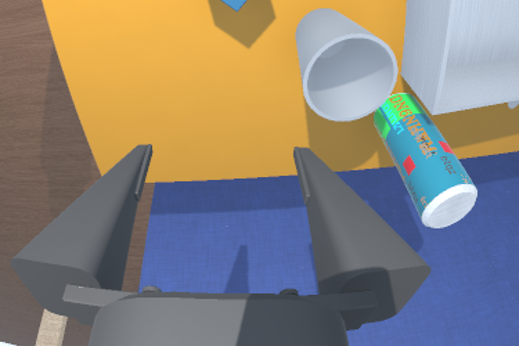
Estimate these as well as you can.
Q1. Which of point (479, 0) and the can sits nearer to my fingertips?
A1. The can.

Q2. Lateral shift needed to align the end effector with the cup? Give it in centimeters. No need to be exact.
A2. Right: 10 cm.

